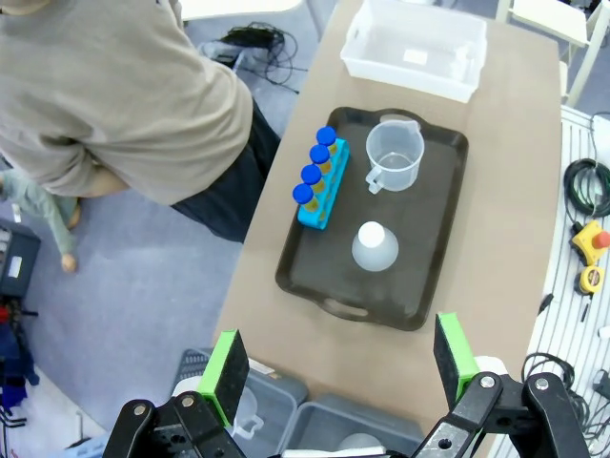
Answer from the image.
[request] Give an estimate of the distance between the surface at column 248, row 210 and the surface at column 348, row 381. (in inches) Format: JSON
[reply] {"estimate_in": 21.3}
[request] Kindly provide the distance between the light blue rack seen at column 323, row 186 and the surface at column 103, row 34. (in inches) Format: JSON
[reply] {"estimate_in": 18.0}
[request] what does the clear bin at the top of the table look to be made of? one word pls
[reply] Plastic
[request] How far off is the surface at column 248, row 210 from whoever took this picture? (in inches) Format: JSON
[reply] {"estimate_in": 37.3}
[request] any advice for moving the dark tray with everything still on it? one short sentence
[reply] Keep it level and move it slowly so nothing on it tips or slides.
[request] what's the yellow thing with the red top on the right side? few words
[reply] Looks like an emergency stop button
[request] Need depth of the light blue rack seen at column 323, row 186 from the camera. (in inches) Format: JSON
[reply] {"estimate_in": 24.4}
